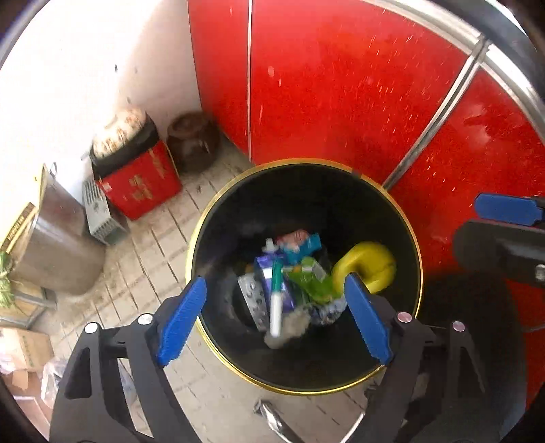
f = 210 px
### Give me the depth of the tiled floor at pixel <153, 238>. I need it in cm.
roughly 69.2cm

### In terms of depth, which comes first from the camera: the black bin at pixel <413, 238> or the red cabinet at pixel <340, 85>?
the black bin

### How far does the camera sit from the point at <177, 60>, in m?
roughly 0.548m

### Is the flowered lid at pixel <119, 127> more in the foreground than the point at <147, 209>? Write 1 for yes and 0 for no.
1

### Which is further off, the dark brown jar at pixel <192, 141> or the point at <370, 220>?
the dark brown jar at pixel <192, 141>

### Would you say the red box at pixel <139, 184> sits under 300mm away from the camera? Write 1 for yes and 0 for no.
0

